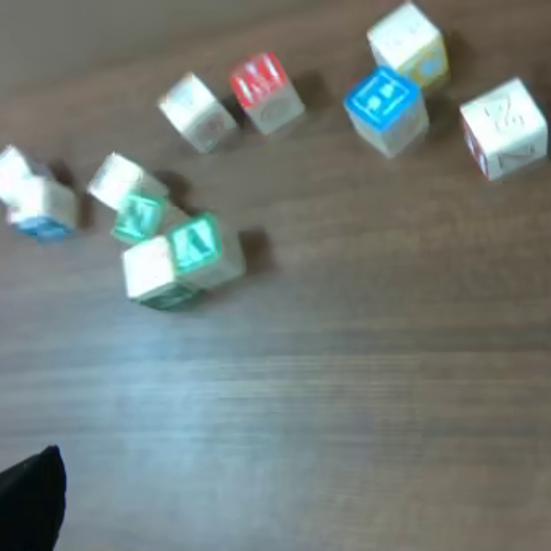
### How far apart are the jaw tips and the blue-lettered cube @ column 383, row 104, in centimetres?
22.5 centimetres

